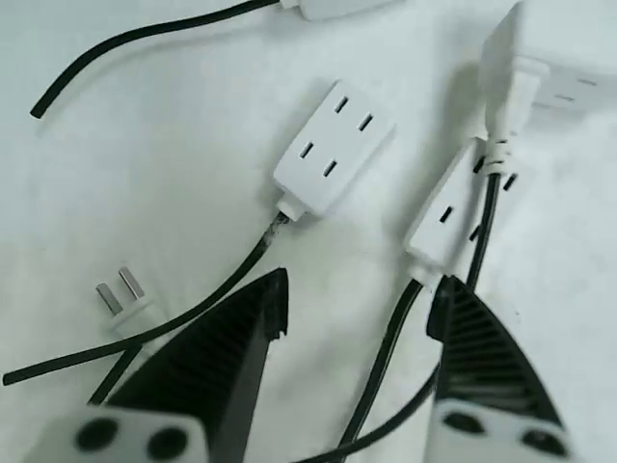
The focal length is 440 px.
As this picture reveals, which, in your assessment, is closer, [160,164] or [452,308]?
[452,308]

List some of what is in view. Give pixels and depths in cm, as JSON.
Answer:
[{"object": "white outlet socket", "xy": [333, 149], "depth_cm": 17.2}, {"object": "loose two-prong plug", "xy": [138, 316], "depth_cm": 19.9}]

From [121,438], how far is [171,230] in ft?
0.455

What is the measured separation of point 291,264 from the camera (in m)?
0.188

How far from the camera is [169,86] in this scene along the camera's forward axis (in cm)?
21.1

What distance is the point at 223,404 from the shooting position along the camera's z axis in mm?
83

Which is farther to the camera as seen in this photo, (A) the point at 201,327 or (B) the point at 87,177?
(B) the point at 87,177

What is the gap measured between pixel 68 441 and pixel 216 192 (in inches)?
5.48

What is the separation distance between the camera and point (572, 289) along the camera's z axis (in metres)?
0.168

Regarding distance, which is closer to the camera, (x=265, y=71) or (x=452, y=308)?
(x=452, y=308)

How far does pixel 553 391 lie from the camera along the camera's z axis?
0.165m

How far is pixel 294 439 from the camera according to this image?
7.08 inches

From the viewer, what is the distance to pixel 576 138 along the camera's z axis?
173 mm

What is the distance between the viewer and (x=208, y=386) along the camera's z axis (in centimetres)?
8.7

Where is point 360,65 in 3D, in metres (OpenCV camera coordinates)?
(0.025, -0.071, 0.193)

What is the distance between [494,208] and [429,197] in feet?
0.087

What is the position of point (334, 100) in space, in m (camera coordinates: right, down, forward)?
(0.012, -0.050, 0.175)

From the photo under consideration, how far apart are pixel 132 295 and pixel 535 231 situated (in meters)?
0.174
